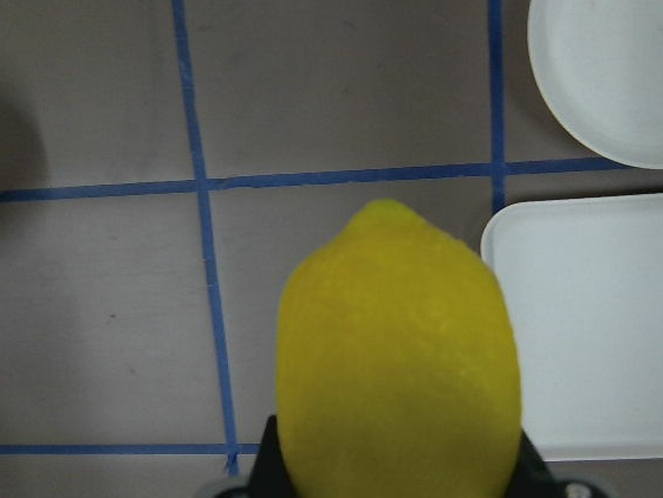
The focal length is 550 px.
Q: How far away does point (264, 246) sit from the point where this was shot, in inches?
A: Maybe 18.1in.
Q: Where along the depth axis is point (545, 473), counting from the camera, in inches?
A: 4.7in or so.
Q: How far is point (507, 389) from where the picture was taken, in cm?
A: I'd estimate 12.3cm.
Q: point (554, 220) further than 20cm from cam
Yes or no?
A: Yes.
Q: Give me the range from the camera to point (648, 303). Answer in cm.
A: Looks like 43.0cm.
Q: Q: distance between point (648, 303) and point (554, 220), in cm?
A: Looks like 10.2cm.
